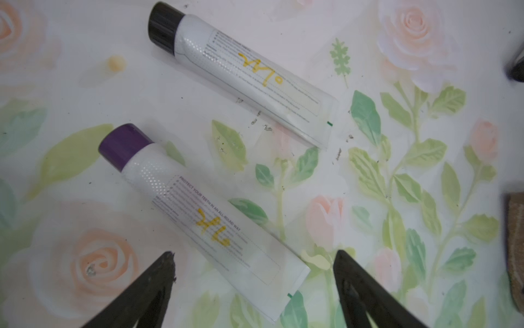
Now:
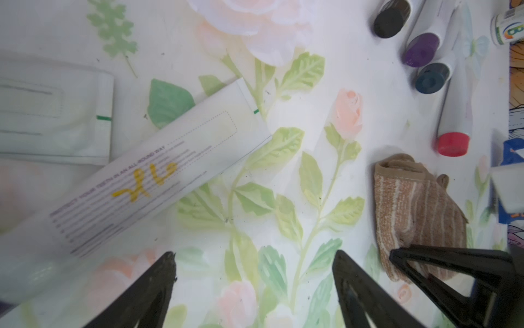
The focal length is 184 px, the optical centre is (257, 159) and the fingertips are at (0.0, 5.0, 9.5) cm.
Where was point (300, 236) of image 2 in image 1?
[439, 232]
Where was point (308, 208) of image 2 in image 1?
[447, 211]
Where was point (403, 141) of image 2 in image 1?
out of view
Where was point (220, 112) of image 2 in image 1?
[390, 118]
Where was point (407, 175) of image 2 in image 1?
out of view
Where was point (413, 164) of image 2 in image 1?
out of view
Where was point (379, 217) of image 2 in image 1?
[514, 244]
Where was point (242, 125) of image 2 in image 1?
[404, 131]
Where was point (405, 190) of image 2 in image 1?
out of view
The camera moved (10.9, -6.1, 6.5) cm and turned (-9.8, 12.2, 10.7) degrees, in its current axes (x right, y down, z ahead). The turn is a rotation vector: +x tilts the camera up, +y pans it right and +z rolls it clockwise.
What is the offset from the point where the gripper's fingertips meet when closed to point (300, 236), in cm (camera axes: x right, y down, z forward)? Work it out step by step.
In image 1: (439, 232)
Lens distortion: small
Corrected for the turn = (439, 232) rotated by (9.8, -12.2, -10.7) degrees = (375, 164)
Parallax in x = 375 - 300 = 75 px
Pixels from centre = 375 - 257 = 118 px
Depth = (focal length · move right - pixels from centre · move ahead) / parallax = (184 · 10.9 - 118 · 6.5) / 75 = (2005.6 - 767) / 75 = 1238.6 / 75 = 16.5 cm
Right of the camera ≈ 3.9 cm
Down from the camera ≈ 6.5 cm
From the fingertips = (right, down, depth) - fingertips = (3.9, 6.5, 16.5) - (0.0, 5.0, 9.5) = (3.9, 1.5, 7.0) cm
Is that point where the fingertips would close? no
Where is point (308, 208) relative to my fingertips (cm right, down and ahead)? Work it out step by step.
In image 1: (447, 211)
Lens distortion: small
Corrected for the turn = (447, 211) rotated by (9.8, -12.2, -10.7) degrees = (380, 147)
Parallax in x = 380 - 308 = 72 px
Pixels from centre = 380 - 257 = 123 px
Depth = (focal length · move right - pixels from centre · move ahead) / parallax = (184 · 10.9 - 123 · 6.5) / 72 = (2005.6 - 799.5) / 72 = 1206.1 / 72 = 16.8 cm
Right of the camera ≈ 4.7 cm
Down from the camera ≈ 4.2 cm
From the fingertips = (right, down, depth) - fingertips = (4.7, 4.2, 16.8) - (0.0, 5.0, 9.5) = (4.7, -0.8, 7.3) cm
Is that point where the fingertips would close? no
